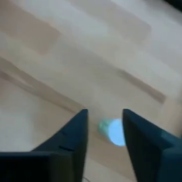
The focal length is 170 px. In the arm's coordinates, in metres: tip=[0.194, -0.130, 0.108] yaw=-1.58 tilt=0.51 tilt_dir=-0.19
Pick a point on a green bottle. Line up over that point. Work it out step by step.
Green bottle: pixel (112, 132)
Spot straight below the gripper: (91, 117)
Offset right in the picture ≈ 0.018 m
Offset up in the picture ≈ -0.015 m
Picture right, in the arm's axes = (cos(yaw), sin(yaw)) = (cos(-1.58), sin(-1.58)) = (-0.009, -1.000)
Picture up, in the arm's axes = (-sin(yaw), cos(yaw)) = (1.000, -0.009)
Move = offset right × picture right + offset up × picture up = 0.018 × (-0.009, -1.000) + (-0.015) × (1.000, -0.009) = (-0.015, -0.018) m
Goal = tip + move = (0.194, -0.130) + (-0.015, -0.018) = (0.179, -0.148) m
Length of the move = √((-0.015)² + (-0.018)²) = 0.023 m
Lined up already (within 0.02 m)? 0.023 ≥ 0.02, so no
